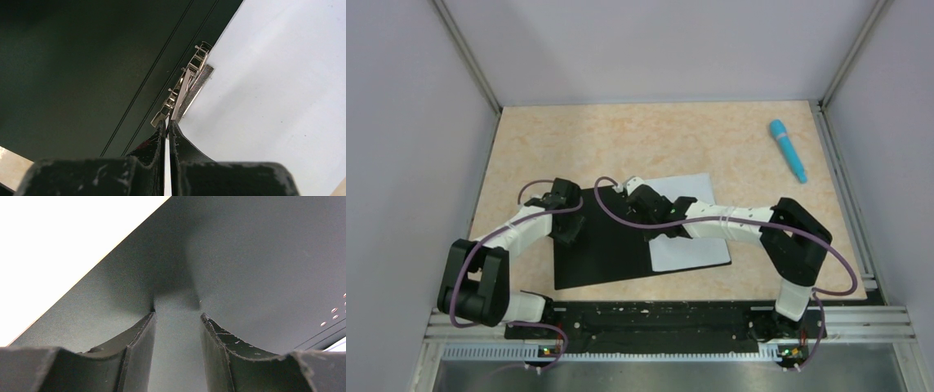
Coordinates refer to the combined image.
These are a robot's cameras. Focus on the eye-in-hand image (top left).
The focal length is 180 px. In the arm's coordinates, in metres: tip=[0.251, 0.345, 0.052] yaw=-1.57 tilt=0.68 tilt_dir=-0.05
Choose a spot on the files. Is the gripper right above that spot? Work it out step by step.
Files: pixel (277, 81)
Spot straight below the gripper: (167, 112)
Error right in the picture ≈ 0.115 m
Error up in the picture ≈ 0.032 m
Picture right, in the arm's axes = (cos(yaw), sin(yaw)) = (cos(-1.57), sin(-1.57)) = (0.001, -1.000)
Picture up, in the arm's axes = (-sin(yaw), cos(yaw)) = (1.000, 0.001)
Move = error right × picture right + error up × picture up = 0.115 × (0.001, -1.000) + 0.032 × (1.000, 0.001) = (0.032, -0.115) m
New position = tip + move = (0.251, 0.345) + (0.032, -0.115) = (0.283, 0.230) m
Distance to move = √(0.032² + (-0.115)²) = 0.119 m
Lined up (within 0.02 m)? 0.119 ≥ 0.02, so no
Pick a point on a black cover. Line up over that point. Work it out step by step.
Black cover: pixel (81, 61)
Spot straight below the gripper: (167, 112)
Error right in the picture ≈ -0.084 m
Error up in the picture ≈ 0.051 m
Picture right, in the arm's axes = (cos(yaw), sin(yaw)) = (cos(-1.57), sin(-1.57)) = (0.001, -1.000)
Picture up, in the arm's axes = (-sin(yaw), cos(yaw)) = (1.000, 0.001)
Move = error right × picture right + error up × picture up = -0.084 × (0.001, -1.000) + 0.051 × (1.000, 0.001) = (0.051, 0.084) m
New position = tip + move = (0.251, 0.345) + (0.051, 0.084) = (0.302, 0.429) m
Distance to move = √(0.051² + 0.084²) = 0.098 m
Lined up already (within 0.02 m)? 0.098 ≥ 0.02, so no
